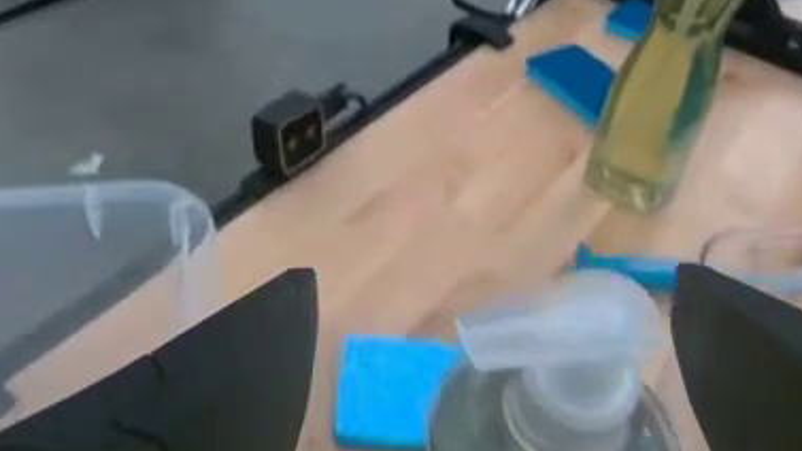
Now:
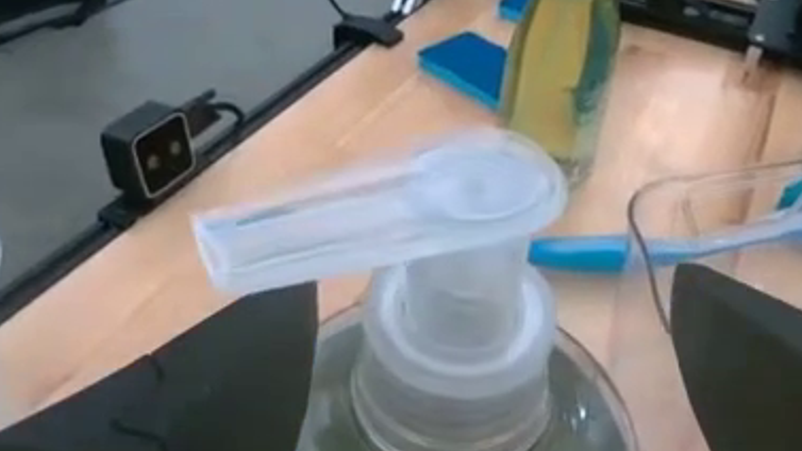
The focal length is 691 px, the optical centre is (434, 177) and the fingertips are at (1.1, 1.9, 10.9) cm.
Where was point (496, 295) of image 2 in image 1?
[608, 372]
